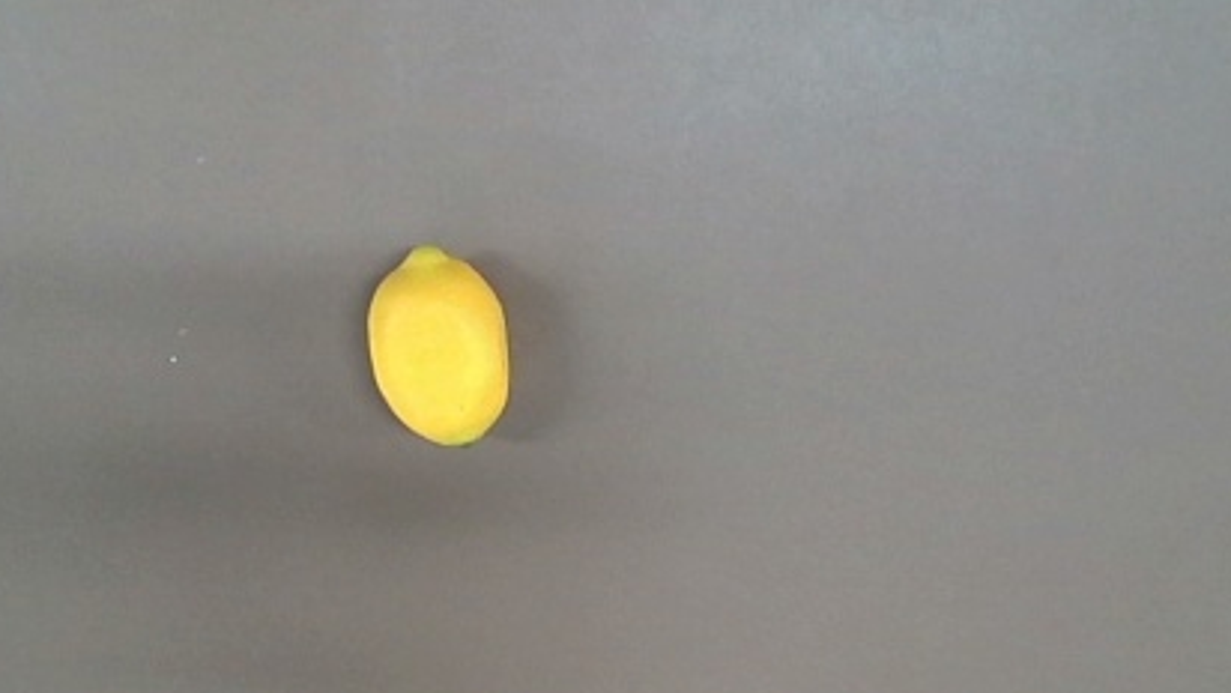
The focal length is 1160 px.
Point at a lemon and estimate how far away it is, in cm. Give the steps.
Location: (440, 345)
Endpoints: (439, 246), (439, 443)
Apparent size = 443 - 246 = 197 px
Real size ≈ 8.8 cm
Distance from the camera = focal length * real size / apparent size = 1160 * 8.8 / 197 = 51.8 cm
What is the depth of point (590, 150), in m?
0.530
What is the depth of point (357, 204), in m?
0.541
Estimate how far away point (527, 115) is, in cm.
52.7
